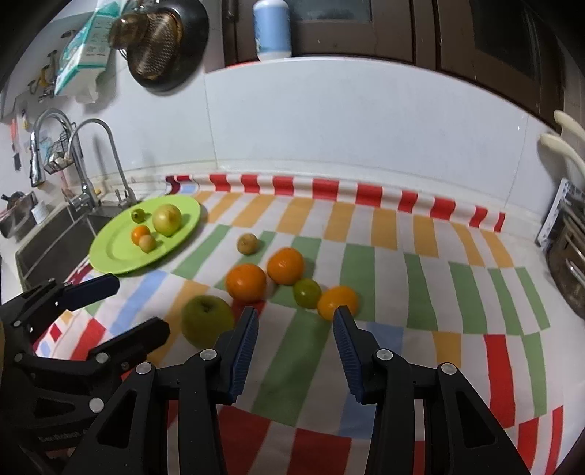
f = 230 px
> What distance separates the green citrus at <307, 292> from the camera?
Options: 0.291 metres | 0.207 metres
0.207 metres
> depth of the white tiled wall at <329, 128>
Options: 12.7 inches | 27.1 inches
12.7 inches
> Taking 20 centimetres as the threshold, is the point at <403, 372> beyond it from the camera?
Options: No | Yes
No
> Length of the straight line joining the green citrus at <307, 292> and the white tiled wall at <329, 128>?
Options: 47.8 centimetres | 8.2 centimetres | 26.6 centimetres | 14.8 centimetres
26.6 centimetres
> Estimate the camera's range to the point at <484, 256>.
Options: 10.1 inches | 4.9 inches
10.1 inches
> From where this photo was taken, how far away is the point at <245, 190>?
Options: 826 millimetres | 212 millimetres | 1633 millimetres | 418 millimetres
418 millimetres
